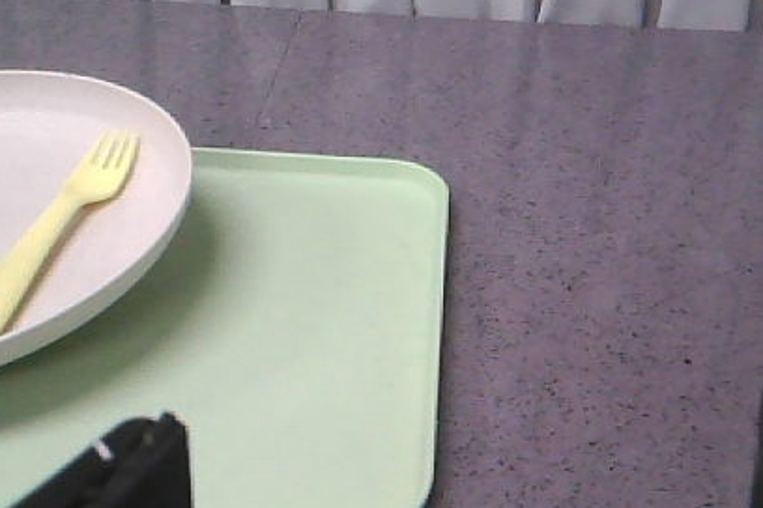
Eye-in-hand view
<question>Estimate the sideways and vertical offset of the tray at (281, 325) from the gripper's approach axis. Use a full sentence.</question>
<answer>The sideways and vertical offset from the gripper's axis to the tray at (281, 325) is 3.2 in to the left and 4.7 in down.</answer>
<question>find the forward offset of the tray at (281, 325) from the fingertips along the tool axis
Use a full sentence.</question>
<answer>In the gripper's forward direction, the gap from the tips to the tray at (281, 325) measures 11.0 in.</answer>
